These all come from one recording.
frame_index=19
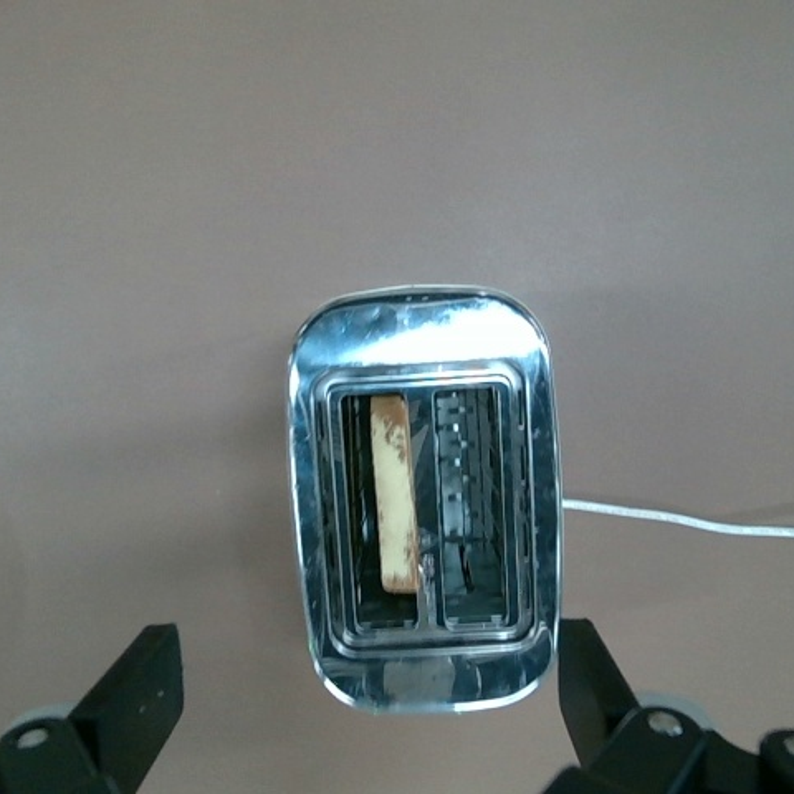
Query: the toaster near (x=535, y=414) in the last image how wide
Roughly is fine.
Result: 153 mm.
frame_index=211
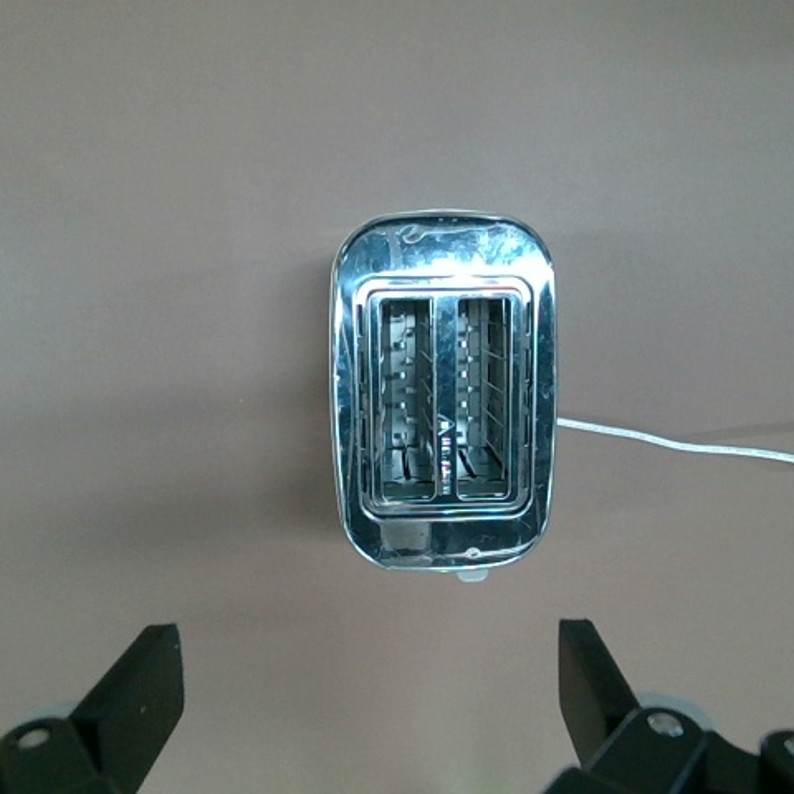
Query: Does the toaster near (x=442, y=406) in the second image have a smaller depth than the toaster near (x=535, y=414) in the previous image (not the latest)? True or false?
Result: False.
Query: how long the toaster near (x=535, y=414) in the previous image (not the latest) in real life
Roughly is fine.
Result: 246 mm.
